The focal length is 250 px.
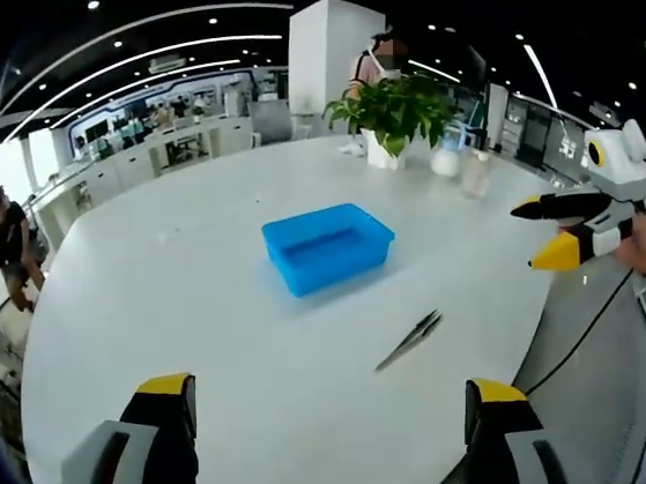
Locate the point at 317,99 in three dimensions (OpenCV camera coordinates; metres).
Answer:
(-0.091, -1.868, 2.813)

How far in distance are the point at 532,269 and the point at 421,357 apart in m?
0.345

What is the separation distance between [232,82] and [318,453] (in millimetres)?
5667

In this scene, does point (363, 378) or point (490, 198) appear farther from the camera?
point (490, 198)

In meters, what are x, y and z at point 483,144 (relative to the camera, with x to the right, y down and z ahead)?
(1.372, -0.878, 1.666)

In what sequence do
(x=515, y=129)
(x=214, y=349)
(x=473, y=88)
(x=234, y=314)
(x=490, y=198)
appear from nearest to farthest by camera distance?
(x=214, y=349)
(x=234, y=314)
(x=490, y=198)
(x=473, y=88)
(x=515, y=129)

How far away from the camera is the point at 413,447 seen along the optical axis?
158 mm

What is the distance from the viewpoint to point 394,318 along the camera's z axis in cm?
29.4

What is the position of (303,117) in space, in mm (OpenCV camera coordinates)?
(-249, -1528, 2700)

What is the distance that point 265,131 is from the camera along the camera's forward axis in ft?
7.603

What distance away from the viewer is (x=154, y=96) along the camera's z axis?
3407mm

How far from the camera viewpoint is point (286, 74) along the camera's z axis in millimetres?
4527

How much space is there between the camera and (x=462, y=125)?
2.152ft

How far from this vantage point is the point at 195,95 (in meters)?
3.852

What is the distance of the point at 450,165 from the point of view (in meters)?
0.732

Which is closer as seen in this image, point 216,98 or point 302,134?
point 302,134

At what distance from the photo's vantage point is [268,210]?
53.1 centimetres

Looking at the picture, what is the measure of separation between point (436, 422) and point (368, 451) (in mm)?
76

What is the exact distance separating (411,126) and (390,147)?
9.8 cm

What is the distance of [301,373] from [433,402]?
0.486ft

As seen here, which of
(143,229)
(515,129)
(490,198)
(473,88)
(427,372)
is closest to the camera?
(427,372)

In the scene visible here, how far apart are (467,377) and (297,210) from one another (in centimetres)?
44.7
